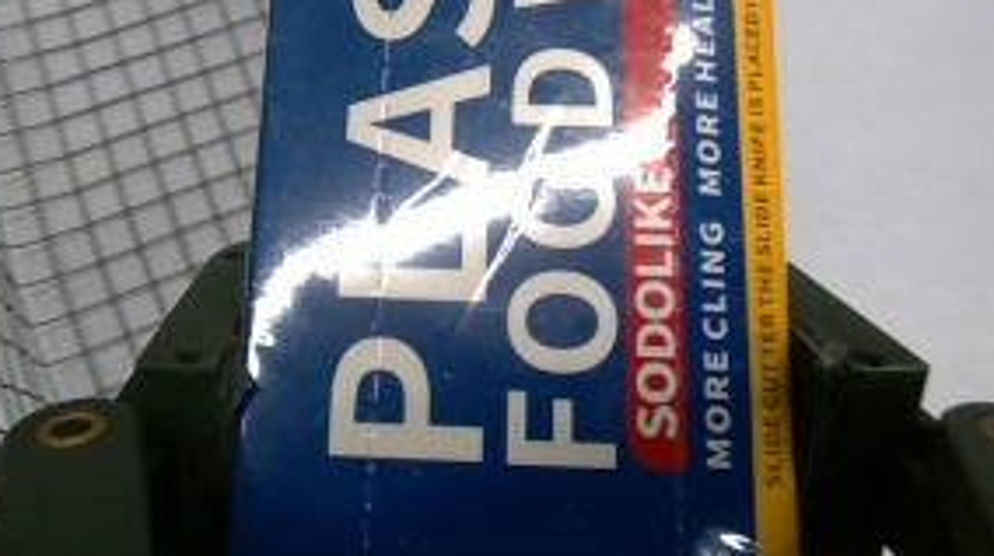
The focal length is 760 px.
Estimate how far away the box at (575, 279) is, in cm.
8.0
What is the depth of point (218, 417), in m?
0.076
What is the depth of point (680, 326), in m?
0.078
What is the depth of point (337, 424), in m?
0.077
